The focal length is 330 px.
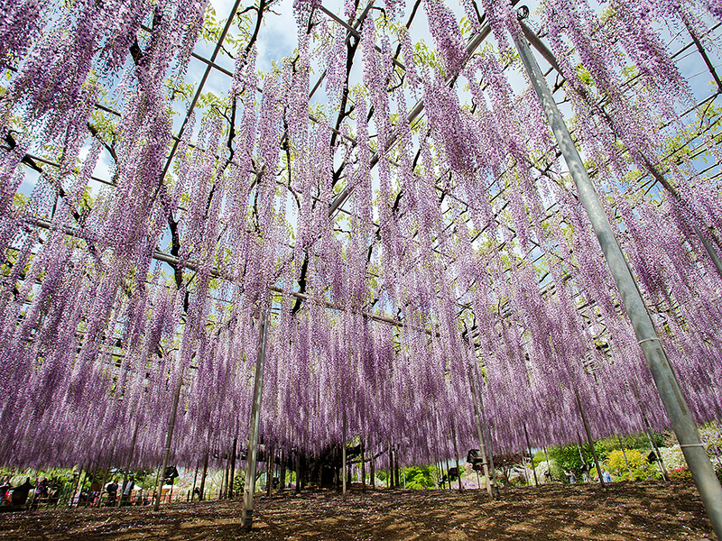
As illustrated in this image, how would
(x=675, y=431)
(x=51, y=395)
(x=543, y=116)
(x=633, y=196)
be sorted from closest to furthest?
1. (x=675, y=431)
2. (x=543, y=116)
3. (x=633, y=196)
4. (x=51, y=395)

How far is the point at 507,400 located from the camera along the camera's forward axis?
1383 cm

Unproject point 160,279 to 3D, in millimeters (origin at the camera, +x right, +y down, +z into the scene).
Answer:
(-5576, 263, 9323)

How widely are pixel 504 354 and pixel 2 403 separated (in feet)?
52.7

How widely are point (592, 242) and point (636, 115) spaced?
267 cm

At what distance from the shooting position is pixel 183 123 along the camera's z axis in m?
6.20

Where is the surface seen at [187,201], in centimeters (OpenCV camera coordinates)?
(-352, -140, 679)

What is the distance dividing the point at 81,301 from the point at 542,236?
35.8 feet

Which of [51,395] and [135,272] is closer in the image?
[135,272]

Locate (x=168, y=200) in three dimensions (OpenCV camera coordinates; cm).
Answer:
(-301, -110, 525)

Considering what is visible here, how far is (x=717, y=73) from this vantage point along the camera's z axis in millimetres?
5598

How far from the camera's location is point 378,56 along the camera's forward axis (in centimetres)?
486

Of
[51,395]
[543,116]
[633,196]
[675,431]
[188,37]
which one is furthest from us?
[51,395]

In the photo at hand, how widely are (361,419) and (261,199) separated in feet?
27.3

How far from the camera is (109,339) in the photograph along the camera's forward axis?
938 centimetres

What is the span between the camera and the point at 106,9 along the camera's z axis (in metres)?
3.15

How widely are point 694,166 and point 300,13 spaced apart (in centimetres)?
905

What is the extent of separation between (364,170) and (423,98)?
1616 mm

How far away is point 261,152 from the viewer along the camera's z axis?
5.12m

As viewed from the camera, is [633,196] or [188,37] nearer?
[188,37]

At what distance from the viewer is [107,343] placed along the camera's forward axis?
10.4m

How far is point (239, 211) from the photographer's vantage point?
5958 mm

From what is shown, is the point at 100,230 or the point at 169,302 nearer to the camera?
the point at 100,230
